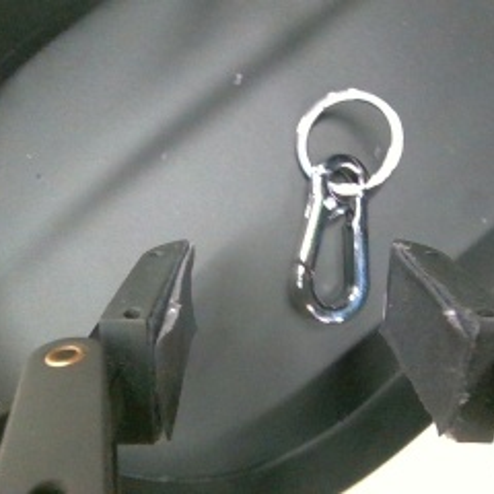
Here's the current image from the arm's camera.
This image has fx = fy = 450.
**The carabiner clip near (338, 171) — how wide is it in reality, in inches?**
0.7

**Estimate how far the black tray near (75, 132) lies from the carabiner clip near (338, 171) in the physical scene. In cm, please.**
8.1

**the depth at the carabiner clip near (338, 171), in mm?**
137

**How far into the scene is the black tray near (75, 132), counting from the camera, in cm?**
13.5

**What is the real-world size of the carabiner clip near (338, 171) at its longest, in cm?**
4.9

